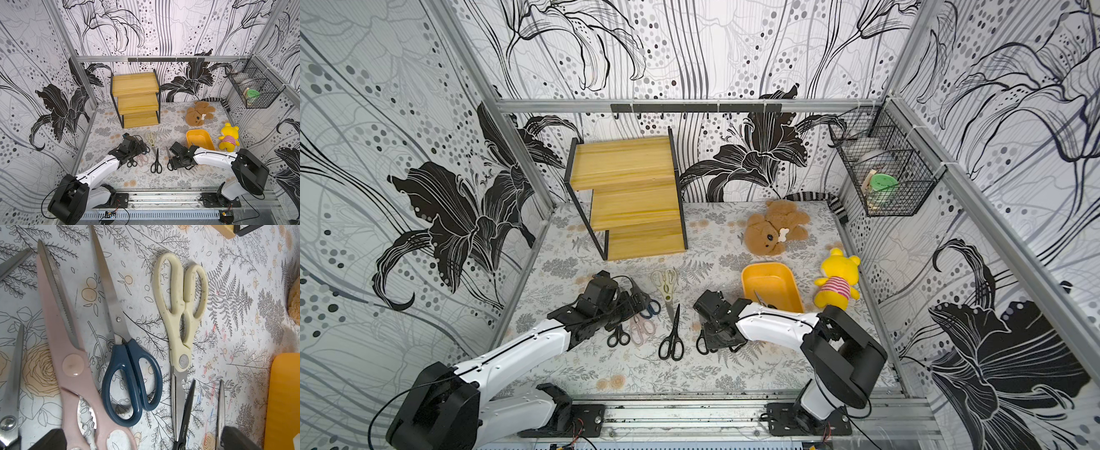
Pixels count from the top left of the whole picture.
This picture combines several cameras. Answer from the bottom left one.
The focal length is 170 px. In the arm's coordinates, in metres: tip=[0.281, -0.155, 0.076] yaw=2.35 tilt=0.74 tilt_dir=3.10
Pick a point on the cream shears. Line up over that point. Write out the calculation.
Cream shears: pixel (180, 312)
Going straight down, the gripper lands at: (105, 405)
Error right in the image ≈ 0.090 m
Error up in the image ≈ 0.078 m
Image right, in the arm's axes = (cos(yaw), sin(yaw)) = (cos(2.35), sin(2.35)) = (-0.703, 0.711)
Image up, in the arm's axes = (-sin(yaw), cos(yaw)) = (-0.711, -0.703)
Move = error right · image right + error up · image up = 0.090 · (-0.703, 0.711) + 0.078 · (-0.711, -0.703) = (-0.119, 0.009) m
Goal = tip + move = (0.281, -0.155) + (-0.119, 0.009) = (0.162, -0.146) m
Length of the move = √((-0.119)² + 0.009²) = 0.119 m
Already lined up (within 0.02 m)? 0.119 ≥ 0.02, so no
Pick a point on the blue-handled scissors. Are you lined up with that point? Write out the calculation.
Blue-handled scissors: pixel (131, 386)
Going straight down, the gripper lands at: (105, 405)
Error right in the image ≈ 0.026 m
Error up in the image ≈ 0.011 m
Image right, in the arm's axes = (cos(yaw), sin(yaw)) = (cos(2.35), sin(2.35)) = (-0.703, 0.711)
Image up, in the arm's axes = (-sin(yaw), cos(yaw)) = (-0.711, -0.703)
Move = error right · image right + error up · image up = 0.026 · (-0.703, 0.711) + 0.011 · (-0.711, -0.703) = (-0.026, 0.011) m
Goal = tip + move = (0.281, -0.155) + (-0.026, 0.011) = (0.255, -0.144) m
Length of the move = √((-0.026)² + 0.011²) = 0.028 m
Lined up (within 0.02 m)? 0.028 ≥ 0.02, so no
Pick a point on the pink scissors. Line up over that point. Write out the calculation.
Pink scissors: pixel (71, 364)
Going straight down, the gripper lands at: (105, 405)
Error right in the image ≈ -0.024 m
Error up in the image ≈ 0.032 m
Image right, in the arm's axes = (cos(yaw), sin(yaw)) = (cos(2.35), sin(2.35)) = (-0.703, 0.711)
Image up, in the arm's axes = (-sin(yaw), cos(yaw)) = (-0.711, -0.703)
Move = error right · image right + error up · image up = -0.024 · (-0.703, 0.711) + 0.032 · (-0.711, -0.703) = (-0.006, -0.040) m
Goal = tip + move = (0.281, -0.155) + (-0.006, -0.040) = (0.275, -0.195) m
Length of the move = √((-0.006)² + (-0.040)²) = 0.040 m
Already lined up (within 0.02 m)? 0.040 ≥ 0.02, so no
